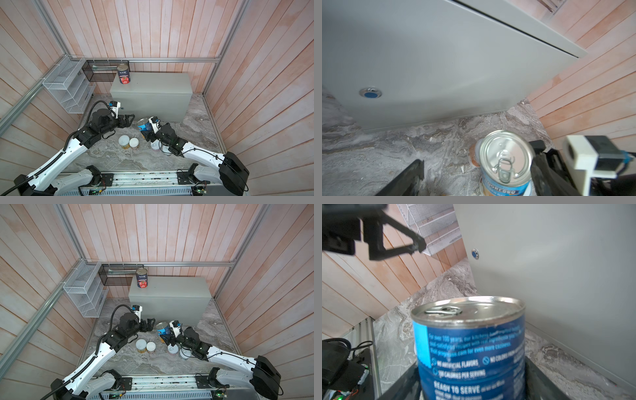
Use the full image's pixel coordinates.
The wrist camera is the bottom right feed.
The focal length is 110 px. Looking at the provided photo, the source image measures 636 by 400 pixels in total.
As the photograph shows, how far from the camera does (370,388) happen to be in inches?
11.49

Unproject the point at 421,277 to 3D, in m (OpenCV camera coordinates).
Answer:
(-0.296, -0.121, 0.652)

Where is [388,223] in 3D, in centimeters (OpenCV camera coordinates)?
(-11.1, -9.6, 14.7)

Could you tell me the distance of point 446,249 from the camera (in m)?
0.69

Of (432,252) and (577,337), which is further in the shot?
(432,252)

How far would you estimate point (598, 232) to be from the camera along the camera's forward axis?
113 millimetres

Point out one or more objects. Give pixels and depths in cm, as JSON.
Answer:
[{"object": "blue can", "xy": [471, 348], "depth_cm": 5.0}]

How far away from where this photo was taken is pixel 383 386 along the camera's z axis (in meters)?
0.30

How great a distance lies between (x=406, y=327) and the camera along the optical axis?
1.393 ft

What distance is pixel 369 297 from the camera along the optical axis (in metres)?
0.53

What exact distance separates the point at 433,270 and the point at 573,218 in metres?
0.67

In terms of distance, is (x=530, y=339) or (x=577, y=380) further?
(x=530, y=339)

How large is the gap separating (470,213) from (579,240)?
0.19 meters

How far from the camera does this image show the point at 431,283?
60.5 cm

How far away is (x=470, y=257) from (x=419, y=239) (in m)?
0.18

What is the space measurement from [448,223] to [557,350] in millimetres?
643

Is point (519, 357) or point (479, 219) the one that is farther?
point (479, 219)

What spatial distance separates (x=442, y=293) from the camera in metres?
0.52
